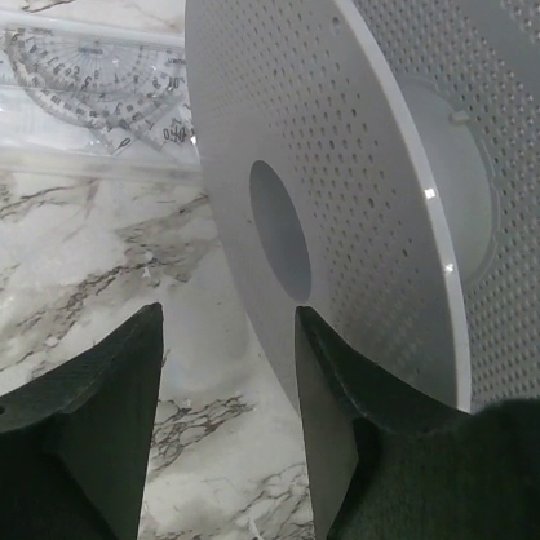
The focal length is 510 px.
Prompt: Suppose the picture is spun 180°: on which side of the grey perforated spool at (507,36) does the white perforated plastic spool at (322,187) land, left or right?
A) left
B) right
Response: B) right

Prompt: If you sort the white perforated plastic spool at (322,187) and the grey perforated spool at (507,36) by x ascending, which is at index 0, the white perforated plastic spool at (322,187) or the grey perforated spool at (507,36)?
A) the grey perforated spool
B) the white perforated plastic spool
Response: B) the white perforated plastic spool

